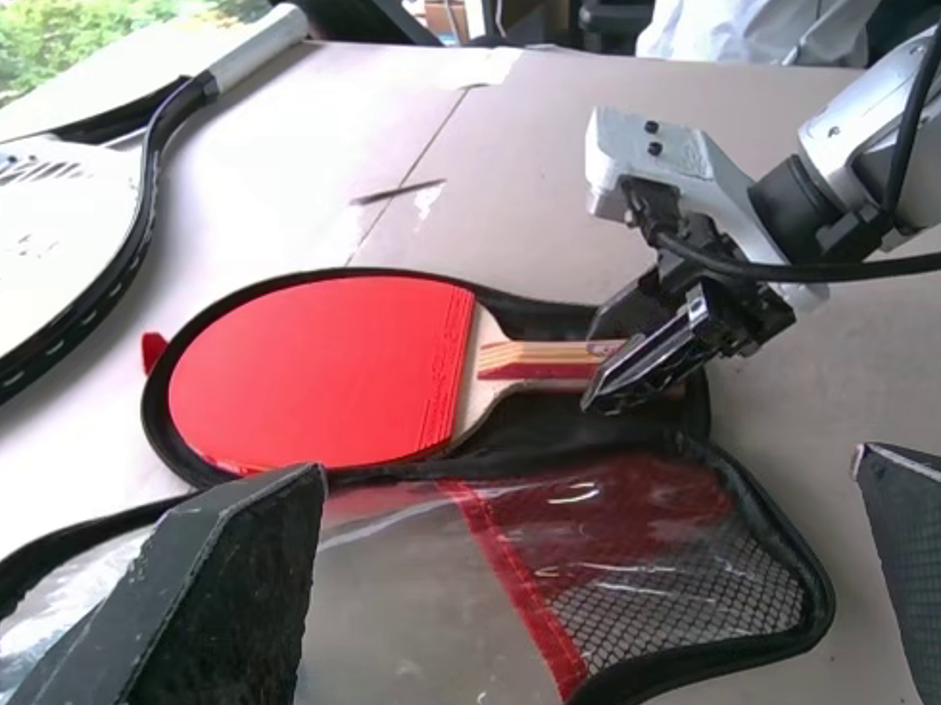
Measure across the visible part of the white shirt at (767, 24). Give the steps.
Actual size ≈ 26.8 cm
Endpoints: (650, 24), (863, 24)
Apparent size = 863 - 650 = 213 px
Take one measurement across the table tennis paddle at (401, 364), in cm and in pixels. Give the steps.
Actual size ≈ 17.9 cm
Endpoints: (168, 397), (558, 342)
Apparent size = √((558 - 168)² + (397 - 342)²) = 394 px
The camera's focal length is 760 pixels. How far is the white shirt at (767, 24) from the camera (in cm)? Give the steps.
Depth = focal length · actual size / apparent size = 760 · 26.8 / 213 = 95.6 cm
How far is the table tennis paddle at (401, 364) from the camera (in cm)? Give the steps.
Depth = focal length · actual size / apparent size = 760 · 17.9 / 394 = 34.5 cm
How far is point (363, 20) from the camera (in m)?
0.662
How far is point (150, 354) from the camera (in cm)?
36.6
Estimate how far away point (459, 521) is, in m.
0.273
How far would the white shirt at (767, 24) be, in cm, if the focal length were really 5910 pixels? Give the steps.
Depth = focal length · actual size / apparent size = 5910 · 26.8 / 213 = 743.6 cm
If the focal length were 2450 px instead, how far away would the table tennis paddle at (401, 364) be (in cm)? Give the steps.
Depth = focal length · actual size / apparent size = 2450 · 17.9 / 394 = 111.3 cm
